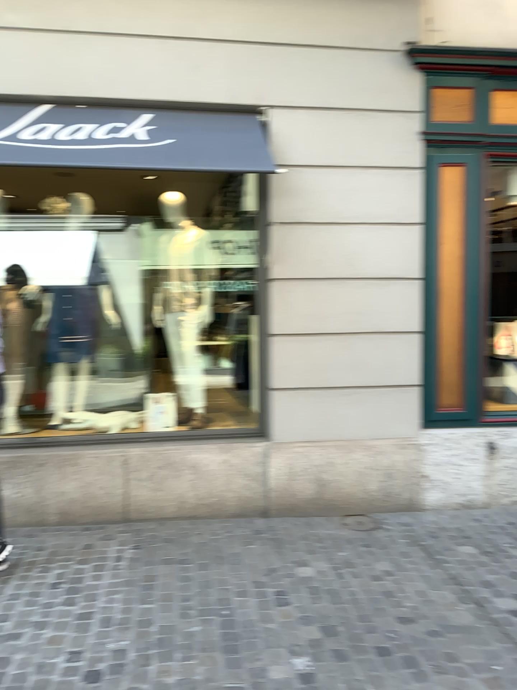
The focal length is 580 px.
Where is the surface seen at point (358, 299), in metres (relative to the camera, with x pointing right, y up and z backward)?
(0.73, 0.32, -4.27)

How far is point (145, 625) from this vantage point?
2.81m

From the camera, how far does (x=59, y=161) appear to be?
139 inches

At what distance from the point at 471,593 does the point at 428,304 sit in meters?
2.06

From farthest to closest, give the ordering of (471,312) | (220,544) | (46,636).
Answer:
1. (471,312)
2. (220,544)
3. (46,636)

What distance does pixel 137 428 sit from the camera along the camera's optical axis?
434cm

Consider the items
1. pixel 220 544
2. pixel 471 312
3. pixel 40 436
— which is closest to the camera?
pixel 220 544

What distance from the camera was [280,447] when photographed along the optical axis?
4258mm

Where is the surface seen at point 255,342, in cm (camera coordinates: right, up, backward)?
(-3, 0, -431)

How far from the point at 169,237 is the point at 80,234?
69 centimetres

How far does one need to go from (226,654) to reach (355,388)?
86.6 inches

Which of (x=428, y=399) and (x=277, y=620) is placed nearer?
(x=277, y=620)

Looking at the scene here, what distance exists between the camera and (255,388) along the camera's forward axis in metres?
4.36

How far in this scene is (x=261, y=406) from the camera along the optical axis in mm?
4316

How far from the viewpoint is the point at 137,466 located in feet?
13.5

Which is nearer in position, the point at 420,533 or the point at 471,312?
the point at 420,533

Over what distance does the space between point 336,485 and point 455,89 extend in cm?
308

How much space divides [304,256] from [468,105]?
1.69 m

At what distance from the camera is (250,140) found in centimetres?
380

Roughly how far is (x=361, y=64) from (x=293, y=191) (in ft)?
3.41

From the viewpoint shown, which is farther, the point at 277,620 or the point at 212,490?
the point at 212,490

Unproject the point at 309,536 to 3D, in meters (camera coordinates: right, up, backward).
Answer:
(0.34, -1.30, -3.88)

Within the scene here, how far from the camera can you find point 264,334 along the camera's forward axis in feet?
13.9
